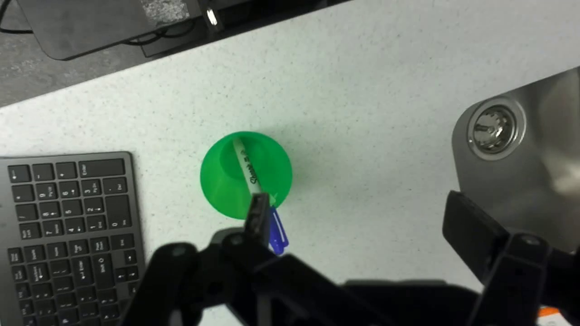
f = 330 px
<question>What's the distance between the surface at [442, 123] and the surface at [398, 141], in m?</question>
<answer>0.057 metres or so.</answer>
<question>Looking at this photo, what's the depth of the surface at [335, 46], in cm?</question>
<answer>34.7 centimetres, roughly.</answer>
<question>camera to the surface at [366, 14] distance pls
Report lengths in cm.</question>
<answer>34.4 centimetres, roughly.</answer>
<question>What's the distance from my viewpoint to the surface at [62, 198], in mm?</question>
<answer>Its depth is about 324 millimetres.</answer>
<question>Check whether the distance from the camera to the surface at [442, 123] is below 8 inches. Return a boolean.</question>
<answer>false</answer>
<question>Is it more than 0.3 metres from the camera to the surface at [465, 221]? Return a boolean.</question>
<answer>false</answer>
